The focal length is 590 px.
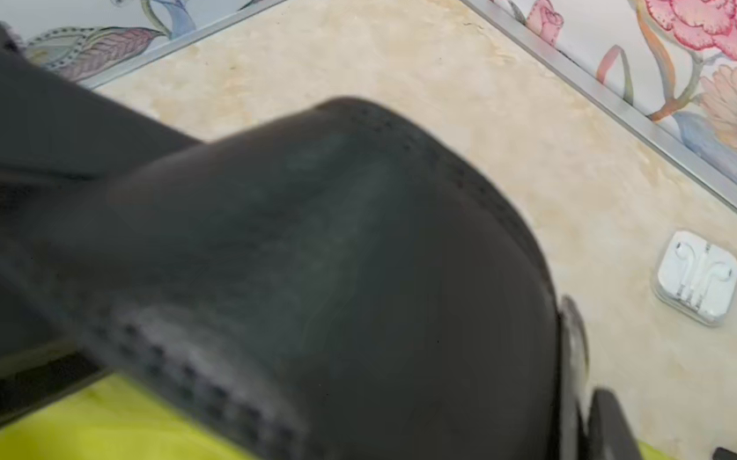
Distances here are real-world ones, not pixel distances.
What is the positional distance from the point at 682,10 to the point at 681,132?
0.405ft

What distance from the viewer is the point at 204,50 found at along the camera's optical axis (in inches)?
25.68

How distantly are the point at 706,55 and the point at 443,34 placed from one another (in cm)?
28.5

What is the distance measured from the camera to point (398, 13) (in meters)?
0.648

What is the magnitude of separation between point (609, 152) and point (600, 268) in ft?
0.373

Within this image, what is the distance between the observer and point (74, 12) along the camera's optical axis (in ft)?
2.202

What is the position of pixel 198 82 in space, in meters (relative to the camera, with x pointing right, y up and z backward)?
(-0.158, 0.139, -0.628)

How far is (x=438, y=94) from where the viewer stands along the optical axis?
580mm

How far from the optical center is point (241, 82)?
0.621m

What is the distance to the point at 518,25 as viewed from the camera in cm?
61.7

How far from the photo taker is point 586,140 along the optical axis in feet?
1.717

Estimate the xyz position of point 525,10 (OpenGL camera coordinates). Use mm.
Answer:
(169, 226, -614)

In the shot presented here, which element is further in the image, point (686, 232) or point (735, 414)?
point (686, 232)

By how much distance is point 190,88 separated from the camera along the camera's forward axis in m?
0.625

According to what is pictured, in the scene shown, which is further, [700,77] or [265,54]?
[265,54]

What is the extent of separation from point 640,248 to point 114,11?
1.912 feet

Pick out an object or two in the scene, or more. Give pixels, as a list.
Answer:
- belt [331, 266]
